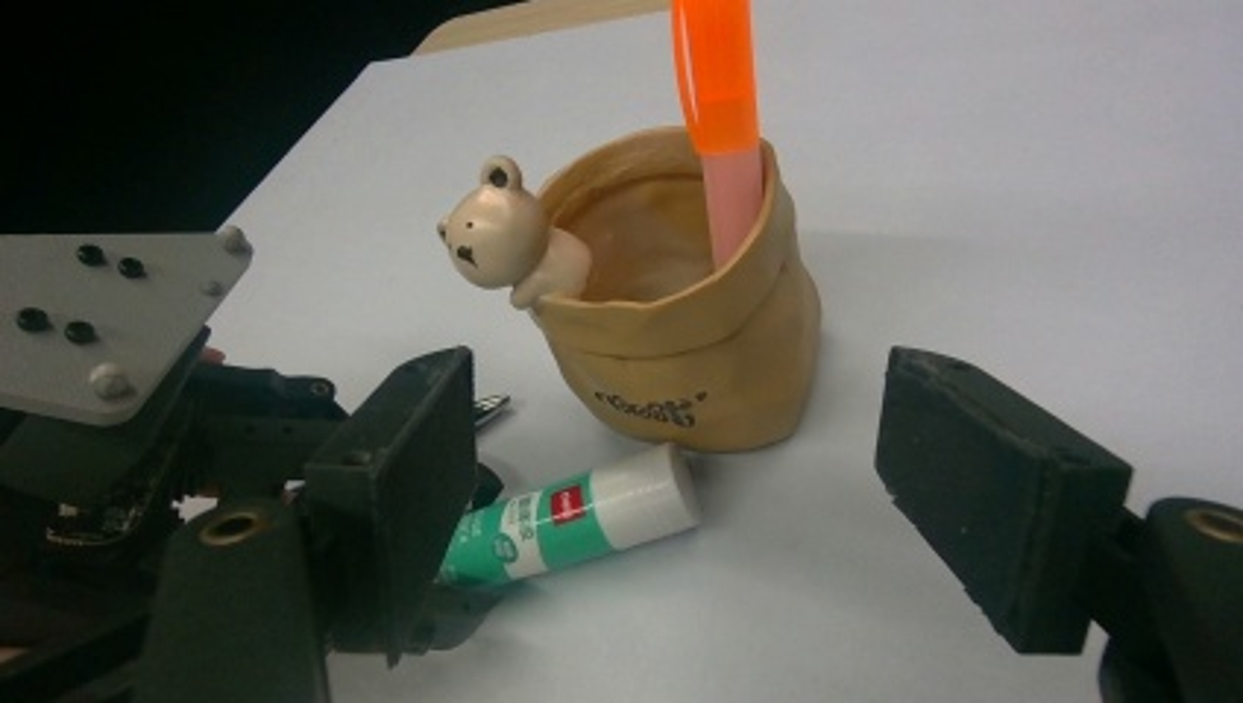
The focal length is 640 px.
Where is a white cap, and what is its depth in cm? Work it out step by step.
Position in the image: (646, 502)
Opposite edges: (596, 512), (690, 481)
Span in the image = sqrt((690 - 596)^2 + (512 - 481)^2) = 99 px
True span ≈ 2.8 cm
Depth = focal length * true span / span in the image = 640 * 2.8 / 99 = 18.1 cm
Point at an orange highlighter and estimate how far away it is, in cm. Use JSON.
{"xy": [713, 60], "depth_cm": 12.9}
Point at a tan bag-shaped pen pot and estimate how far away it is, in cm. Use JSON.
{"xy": [684, 341], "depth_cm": 15.3}
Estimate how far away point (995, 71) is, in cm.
24.7
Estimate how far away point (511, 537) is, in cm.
18.8
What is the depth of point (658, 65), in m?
0.36
